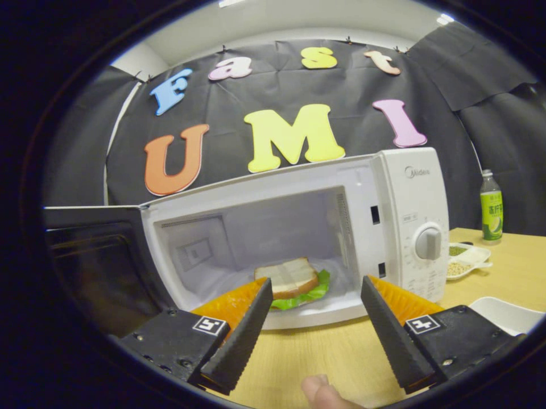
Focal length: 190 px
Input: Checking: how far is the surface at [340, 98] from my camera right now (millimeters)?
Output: ~603 mm
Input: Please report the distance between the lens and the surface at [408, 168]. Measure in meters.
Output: ~0.147 m
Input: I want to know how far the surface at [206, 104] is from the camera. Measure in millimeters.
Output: ~675 mm
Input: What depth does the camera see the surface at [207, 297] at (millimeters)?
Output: ~299 mm
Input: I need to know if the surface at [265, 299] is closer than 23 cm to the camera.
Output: Yep
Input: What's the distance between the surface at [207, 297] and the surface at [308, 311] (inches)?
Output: ~8.0 in
